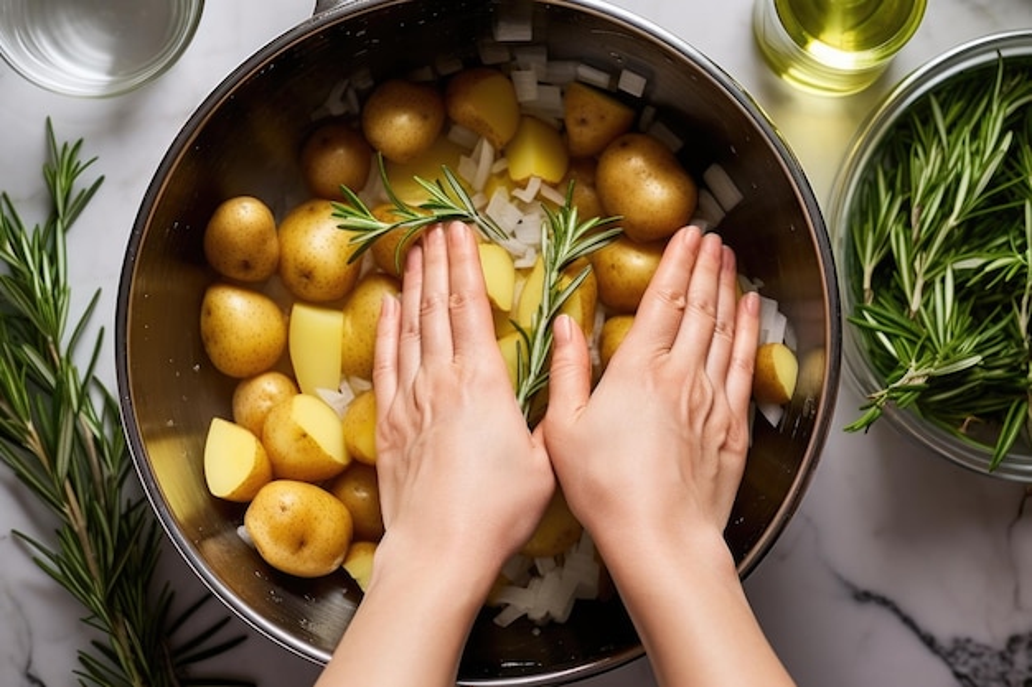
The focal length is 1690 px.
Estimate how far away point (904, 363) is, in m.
0.763
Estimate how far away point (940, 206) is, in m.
0.782
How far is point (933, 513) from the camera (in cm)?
84.6
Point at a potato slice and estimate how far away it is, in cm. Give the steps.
Location: (317, 346)
Endpoints: (314, 305), (315, 394)
Span in the image = sqrt((315 - 314)^2 + (394 - 305)^2) = 89 px
Actual span ≈ 4.3 cm
Depth = focal length * actual span / span in the image = 1690 * 4.3 / 89 = 81.7 cm
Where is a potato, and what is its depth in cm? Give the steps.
Location: (645, 186)
Endpoints: (612, 142), (676, 229)
Span in the image = sqrt((676 - 612)^2 + (229 - 142)^2) = 108 px
Actual span ≈ 5.1 cm
Depth = focal length * actual span / span in the image = 1690 * 5.1 / 108 = 79.8 cm
